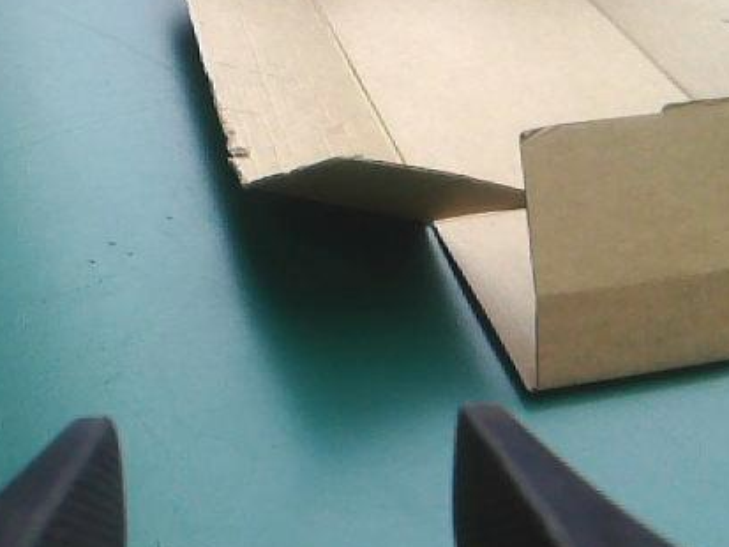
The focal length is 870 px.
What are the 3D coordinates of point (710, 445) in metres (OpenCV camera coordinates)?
(0.116, 0.058, 0.314)

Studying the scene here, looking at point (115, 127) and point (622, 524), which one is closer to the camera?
point (622, 524)

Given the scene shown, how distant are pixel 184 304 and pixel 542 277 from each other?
135 millimetres

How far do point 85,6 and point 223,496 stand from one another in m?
0.338

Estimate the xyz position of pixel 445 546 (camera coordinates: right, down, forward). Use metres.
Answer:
(0.024, 0.084, 0.276)

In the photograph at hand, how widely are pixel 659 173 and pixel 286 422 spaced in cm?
15.7

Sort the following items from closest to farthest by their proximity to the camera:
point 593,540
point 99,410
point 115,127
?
point 593,540 < point 99,410 < point 115,127

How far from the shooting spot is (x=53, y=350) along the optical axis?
0.315 metres

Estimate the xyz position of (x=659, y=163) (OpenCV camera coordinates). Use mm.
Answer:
(102, -39, 318)

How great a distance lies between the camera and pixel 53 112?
1.382ft

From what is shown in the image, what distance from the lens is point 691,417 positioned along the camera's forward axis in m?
0.322

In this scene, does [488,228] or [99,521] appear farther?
[488,228]

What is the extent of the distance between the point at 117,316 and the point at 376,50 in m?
0.231

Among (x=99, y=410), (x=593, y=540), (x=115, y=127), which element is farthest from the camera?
(x=115, y=127)

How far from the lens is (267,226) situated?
1.228 ft

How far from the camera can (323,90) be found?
429mm

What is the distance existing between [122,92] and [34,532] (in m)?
0.385

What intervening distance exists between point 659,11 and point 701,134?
22.2 cm

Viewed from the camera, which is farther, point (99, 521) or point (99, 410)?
point (99, 410)

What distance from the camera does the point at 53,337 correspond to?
0.319 metres

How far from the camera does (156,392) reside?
307mm

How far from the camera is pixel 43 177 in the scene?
385mm

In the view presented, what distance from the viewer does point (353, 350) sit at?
329mm
